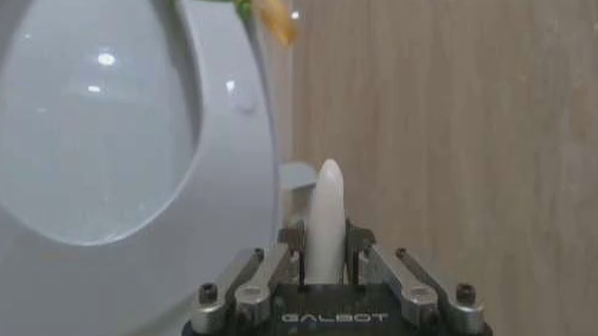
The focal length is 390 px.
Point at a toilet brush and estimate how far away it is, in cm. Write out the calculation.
Location: (326, 212)
Opposite edges: (307, 221), (345, 221)
Span in pixels = 345 - 307 = 38 px
Actual span ≈ 1.9 cm
Distance from the camera = focal length · actual span / span in pixels = 390 · 1.9 / 38 = 19.5 cm
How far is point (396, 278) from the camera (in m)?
0.136
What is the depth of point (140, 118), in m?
0.436
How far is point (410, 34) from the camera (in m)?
0.703
